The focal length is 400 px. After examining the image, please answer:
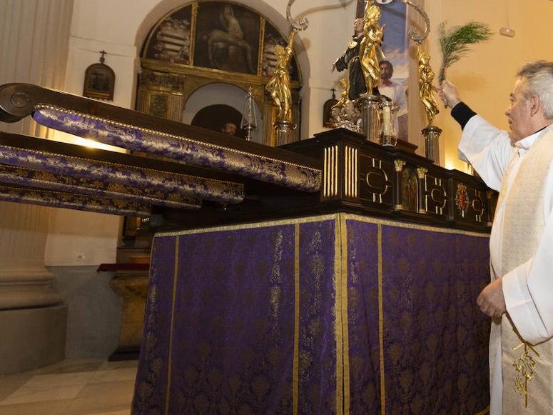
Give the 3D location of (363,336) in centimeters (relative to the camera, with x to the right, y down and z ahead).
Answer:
(36, 54, 161)

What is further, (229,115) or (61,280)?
(229,115)

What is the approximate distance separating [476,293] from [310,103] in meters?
4.85

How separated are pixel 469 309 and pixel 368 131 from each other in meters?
1.35

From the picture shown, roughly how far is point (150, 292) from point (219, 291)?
0.65 m

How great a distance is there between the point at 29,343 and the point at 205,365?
2.99m

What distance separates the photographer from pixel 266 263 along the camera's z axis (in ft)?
6.10

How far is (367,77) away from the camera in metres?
2.22

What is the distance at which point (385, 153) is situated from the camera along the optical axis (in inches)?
77.7

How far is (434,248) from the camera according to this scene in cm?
222

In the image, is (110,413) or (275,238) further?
(110,413)

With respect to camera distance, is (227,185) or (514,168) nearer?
(514,168)

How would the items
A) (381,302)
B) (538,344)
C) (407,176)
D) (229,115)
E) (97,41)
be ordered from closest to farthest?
(538,344), (381,302), (407,176), (97,41), (229,115)

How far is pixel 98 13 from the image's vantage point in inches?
234

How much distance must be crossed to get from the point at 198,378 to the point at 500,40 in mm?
9090

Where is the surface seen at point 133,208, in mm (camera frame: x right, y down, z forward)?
(-868, 12, 2504)

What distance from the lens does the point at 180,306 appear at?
2.25 meters

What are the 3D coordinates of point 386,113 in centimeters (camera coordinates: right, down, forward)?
(60, -50, 222)

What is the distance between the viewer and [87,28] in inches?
230

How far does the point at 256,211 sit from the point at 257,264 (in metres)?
0.26

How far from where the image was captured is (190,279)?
2.23 meters

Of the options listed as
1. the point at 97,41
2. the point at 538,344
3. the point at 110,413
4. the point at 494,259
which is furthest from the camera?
the point at 97,41

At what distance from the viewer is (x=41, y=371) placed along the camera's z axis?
13.2 ft
